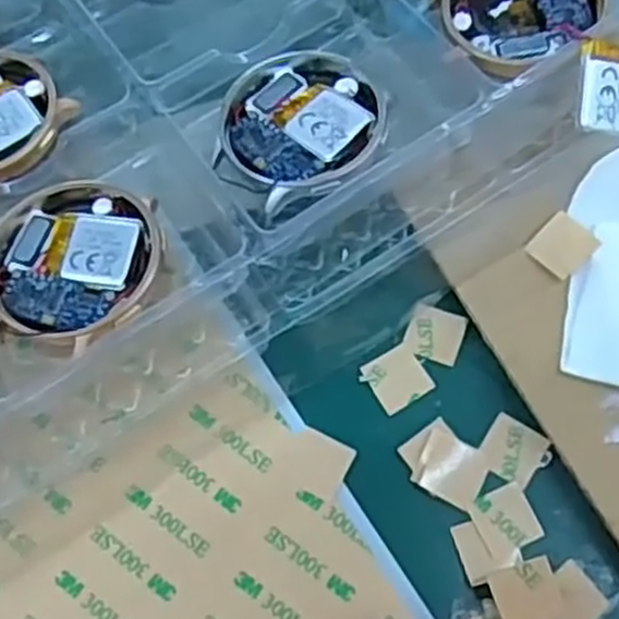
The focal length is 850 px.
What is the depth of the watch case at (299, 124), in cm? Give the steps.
Edge pixels: (333, 53), (216, 170)
True size: about 4.5 cm
Size in pixels = sqrt((333 - 216)^2 + (170 - 53)^2) = 165 px
Distance from the camera = focal length * true size / size in pixels = 850 * 4.5 / 165 = 23.2 cm
